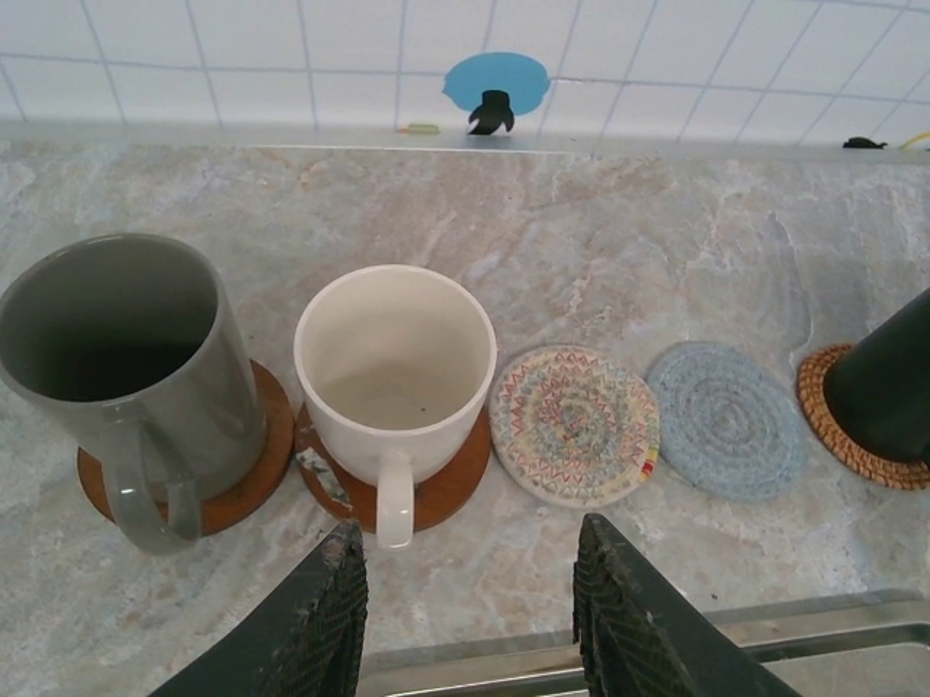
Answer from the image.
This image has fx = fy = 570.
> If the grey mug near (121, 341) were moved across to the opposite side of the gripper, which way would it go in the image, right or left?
right
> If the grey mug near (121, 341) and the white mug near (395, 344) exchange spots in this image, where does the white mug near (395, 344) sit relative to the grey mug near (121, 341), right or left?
left
